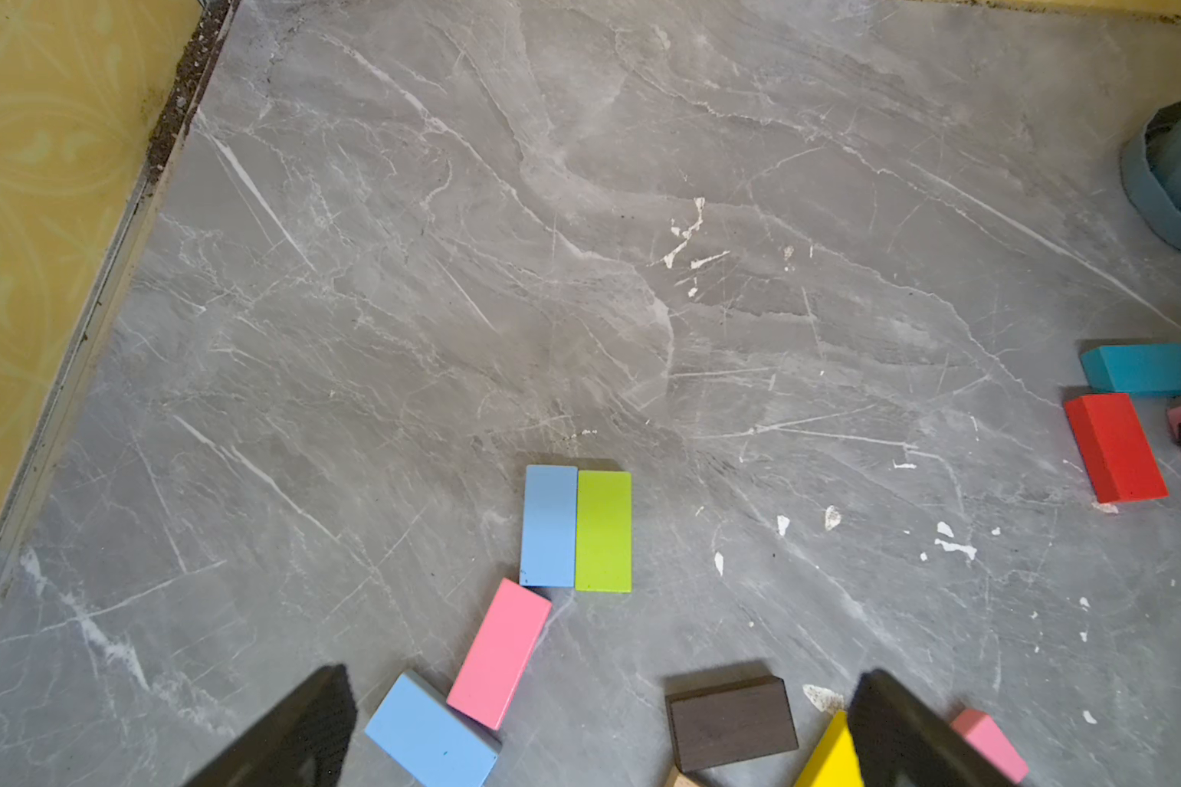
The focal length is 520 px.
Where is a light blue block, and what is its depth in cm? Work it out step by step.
Pixel: (447, 751)
Edges: (383, 701), (483, 783)
Apparent size = sqrt((483 - 383)**2 + (783 - 701)**2) = 129 px
True size ~ 6.0 cm
Depth = focal length * true size / apparent size = 520 * 6.0 / 129 = 24.2 cm
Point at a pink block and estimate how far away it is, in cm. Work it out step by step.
Pixel: (483, 690)
Edges: (473, 642), (525, 665)
Apparent size = sqrt((525 - 473)**2 + (665 - 642)**2) = 57 px
True size ~ 2.8 cm
Depth = focal length * true size / apparent size = 520 * 2.8 / 57 = 25.5 cm
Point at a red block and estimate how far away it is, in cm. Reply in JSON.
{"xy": [1121, 467], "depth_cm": 30.2}
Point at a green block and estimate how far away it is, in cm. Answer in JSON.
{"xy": [605, 489], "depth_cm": 28.5}
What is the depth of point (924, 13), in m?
0.440
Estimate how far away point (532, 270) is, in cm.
34.4
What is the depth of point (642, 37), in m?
0.416
